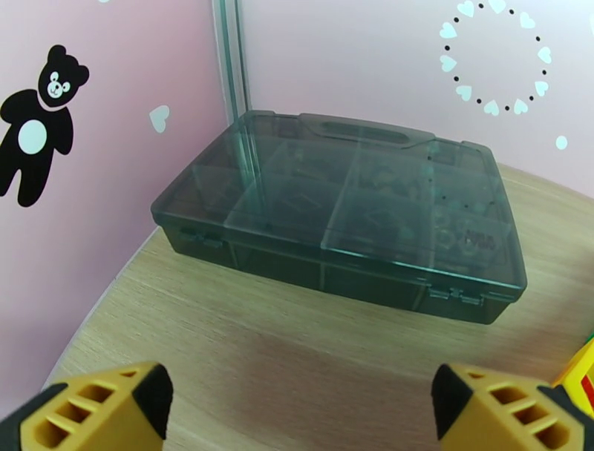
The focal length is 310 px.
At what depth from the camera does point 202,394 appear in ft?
0.608

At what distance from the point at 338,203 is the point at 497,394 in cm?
18.1

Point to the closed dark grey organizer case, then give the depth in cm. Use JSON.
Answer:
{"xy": [341, 215], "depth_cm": 22.4}

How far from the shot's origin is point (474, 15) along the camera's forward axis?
10.52 inches

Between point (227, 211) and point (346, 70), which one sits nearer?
point (227, 211)

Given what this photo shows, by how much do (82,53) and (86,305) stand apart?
26.4cm

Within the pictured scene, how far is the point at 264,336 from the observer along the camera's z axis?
0.720 ft

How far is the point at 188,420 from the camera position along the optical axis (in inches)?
6.70

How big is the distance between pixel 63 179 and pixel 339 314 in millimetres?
280

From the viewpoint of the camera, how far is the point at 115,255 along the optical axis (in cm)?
30.8

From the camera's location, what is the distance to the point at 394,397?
180mm

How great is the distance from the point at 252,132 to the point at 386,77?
20.5 centimetres

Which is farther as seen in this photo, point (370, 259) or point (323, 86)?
point (323, 86)

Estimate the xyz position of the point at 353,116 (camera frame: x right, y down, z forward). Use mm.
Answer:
(80, -168, 436)

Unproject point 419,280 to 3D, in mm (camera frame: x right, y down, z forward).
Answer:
(77, 31, 190)

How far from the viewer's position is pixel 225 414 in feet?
0.577

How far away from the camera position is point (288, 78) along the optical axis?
0.429 meters

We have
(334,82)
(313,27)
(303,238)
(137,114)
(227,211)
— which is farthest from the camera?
(334,82)
